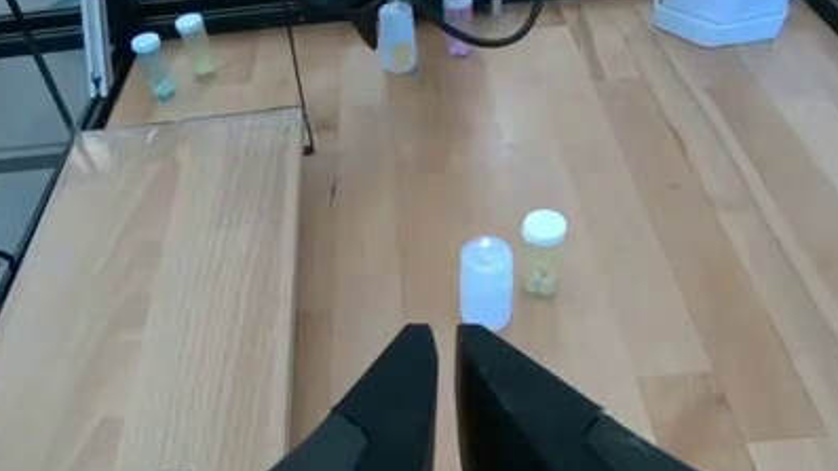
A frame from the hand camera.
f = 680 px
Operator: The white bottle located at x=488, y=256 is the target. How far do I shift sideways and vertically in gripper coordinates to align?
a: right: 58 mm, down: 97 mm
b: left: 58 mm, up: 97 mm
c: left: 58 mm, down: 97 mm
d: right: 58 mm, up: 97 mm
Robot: a: right: 58 mm, down: 97 mm
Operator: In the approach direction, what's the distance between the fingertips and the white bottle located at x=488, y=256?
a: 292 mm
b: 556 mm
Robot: a: 292 mm
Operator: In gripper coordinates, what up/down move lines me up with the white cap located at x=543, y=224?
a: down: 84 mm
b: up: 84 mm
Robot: a: down: 84 mm
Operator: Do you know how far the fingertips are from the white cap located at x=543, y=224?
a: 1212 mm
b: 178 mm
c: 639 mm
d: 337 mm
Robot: d: 337 mm
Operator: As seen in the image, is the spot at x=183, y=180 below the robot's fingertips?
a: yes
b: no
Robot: b: no
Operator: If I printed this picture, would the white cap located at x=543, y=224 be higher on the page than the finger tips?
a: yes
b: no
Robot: a: yes
